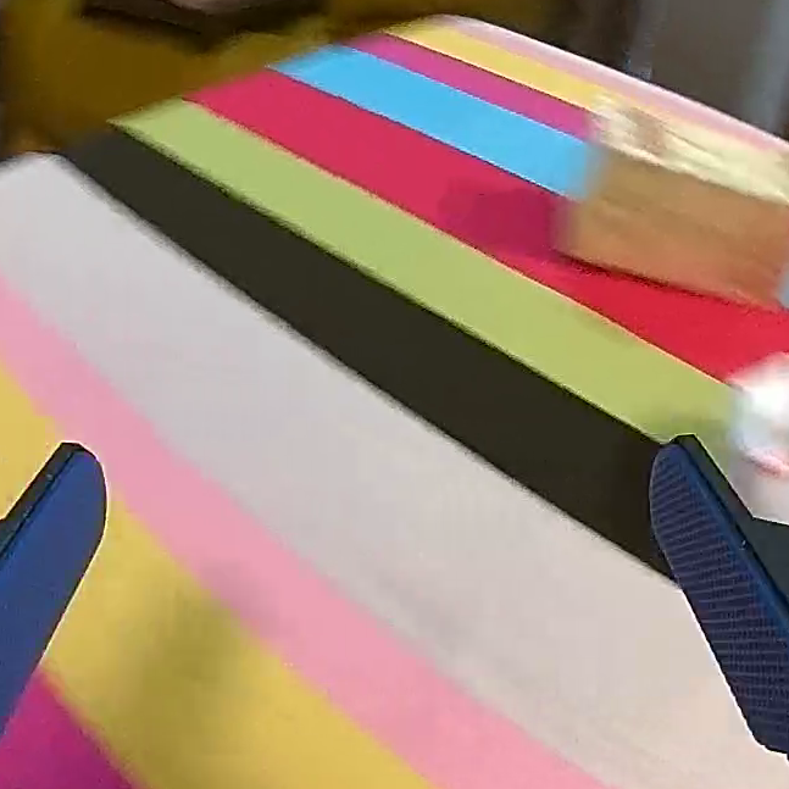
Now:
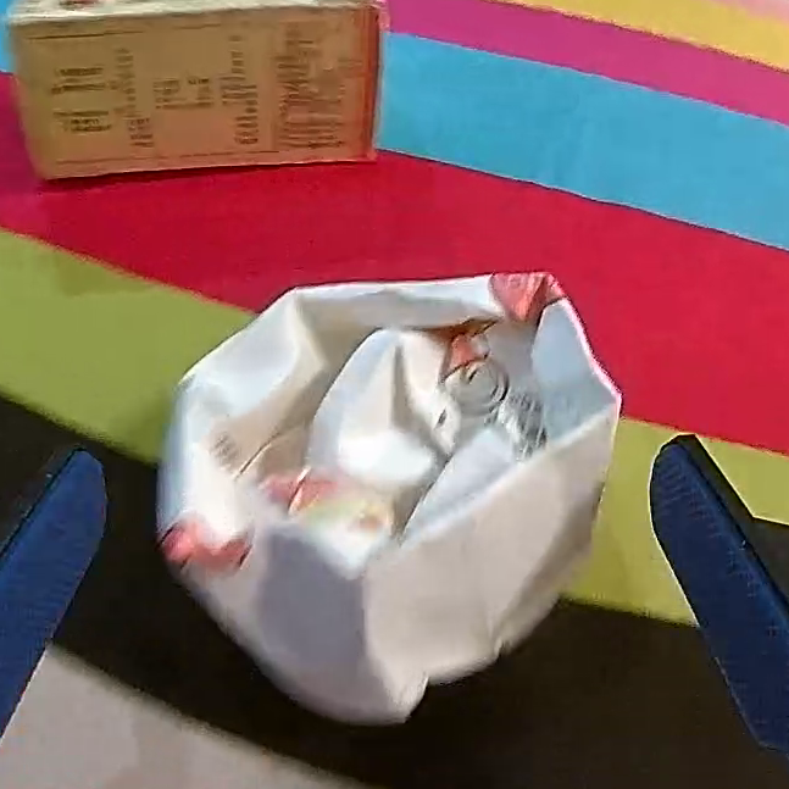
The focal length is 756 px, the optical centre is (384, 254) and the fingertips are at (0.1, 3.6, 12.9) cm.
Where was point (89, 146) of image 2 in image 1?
[608, 244]
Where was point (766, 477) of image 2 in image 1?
out of view
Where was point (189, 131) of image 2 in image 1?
[676, 257]
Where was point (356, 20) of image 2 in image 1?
out of view
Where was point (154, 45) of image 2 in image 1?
[688, 197]
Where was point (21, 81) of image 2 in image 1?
[591, 186]
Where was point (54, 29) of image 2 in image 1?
[639, 163]
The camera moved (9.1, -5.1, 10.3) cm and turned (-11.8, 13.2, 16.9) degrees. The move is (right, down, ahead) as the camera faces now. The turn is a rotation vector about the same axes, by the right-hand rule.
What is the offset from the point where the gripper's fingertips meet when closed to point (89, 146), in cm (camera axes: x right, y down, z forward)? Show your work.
In image 1: (608, 244)
Lens distortion: too large to triangulate
Depth ~ 19.6 cm
Right of the camera ~ -8.1 cm
Down from the camera ~ -3.0 cm
Offset = (right, down, depth) - fingertips = (-8.1, -3.0, 19.6) - (0.1, 3.6, 12.9) = (-8.2, -6.6, 6.7) cm
Between the fingers? no
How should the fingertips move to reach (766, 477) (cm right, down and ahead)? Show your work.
In image 1: out of view, so can't triangulate
Depth ~ 14.2 cm
Right of the camera ~ 8.2 cm
Down from the camera ~ 4.8 cm
Offset = (right, down, depth) - fingertips = (8.2, 4.8, 14.2) - (0.1, 3.6, 12.9) = (8.1, 1.2, 1.3) cm
Between the fingers? no
